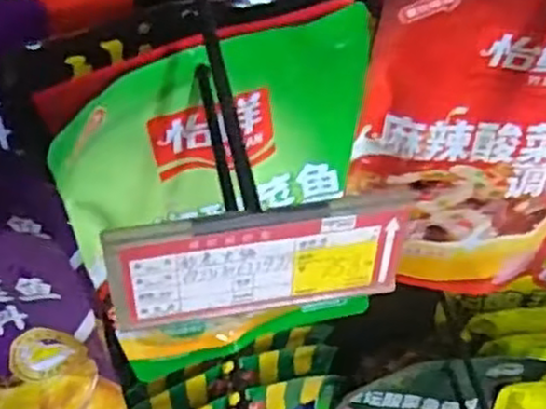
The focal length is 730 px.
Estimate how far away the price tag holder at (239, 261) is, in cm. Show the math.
Edges: (107, 282), (405, 236)
Real span ≈ 10.2 cm
Apparent span = √((405 − 107)² + (282 − 236)²) = 302 px
Depth = focal length × real span ÷ apparent span = 730 × 10.2 ÷ 302 = 24.7 cm
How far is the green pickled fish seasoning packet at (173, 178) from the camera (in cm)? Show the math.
Edges: (49, 171), (369, 58)
Real span ≈ 20.6 cm
Apparent span = √((369 − 49)² + (171 − 58)²) = 339 px
Depth = focal length × real span ÷ apparent span = 730 × 20.6 ÷ 339 = 44.4 cm
